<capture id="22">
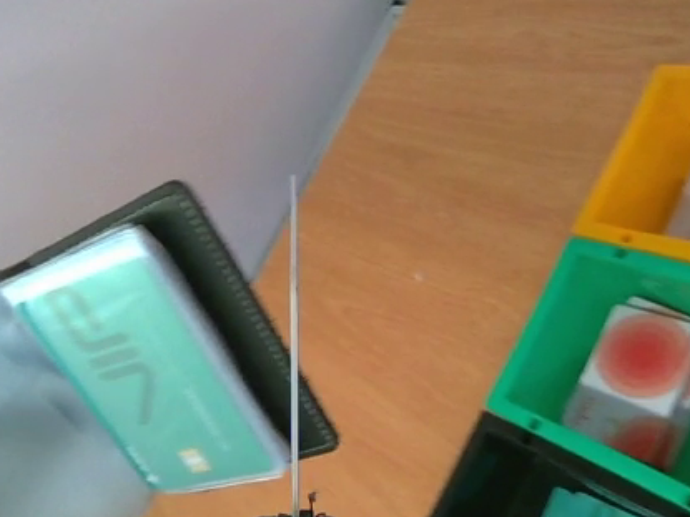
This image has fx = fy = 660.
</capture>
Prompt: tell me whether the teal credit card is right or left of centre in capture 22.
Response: left

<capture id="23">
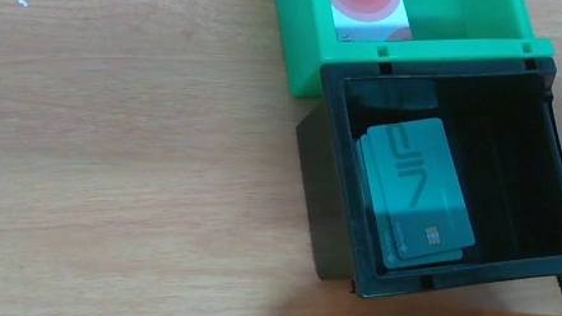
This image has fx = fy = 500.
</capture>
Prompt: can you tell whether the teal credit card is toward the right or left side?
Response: right

